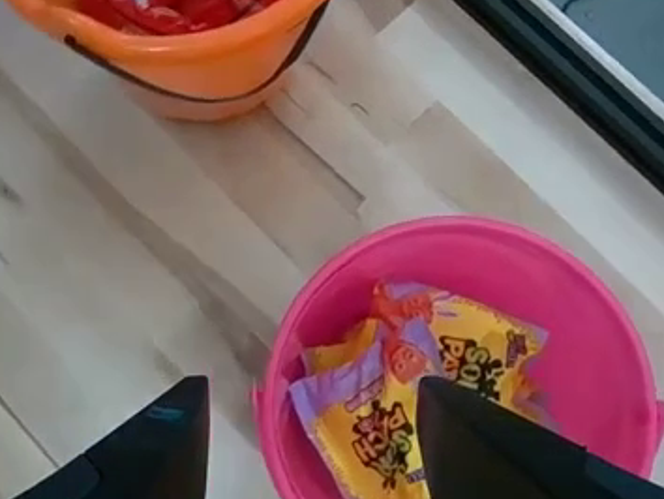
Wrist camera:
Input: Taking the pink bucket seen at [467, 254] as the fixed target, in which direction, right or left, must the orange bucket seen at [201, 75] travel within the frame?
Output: right
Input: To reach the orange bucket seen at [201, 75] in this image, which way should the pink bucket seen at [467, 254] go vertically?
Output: up
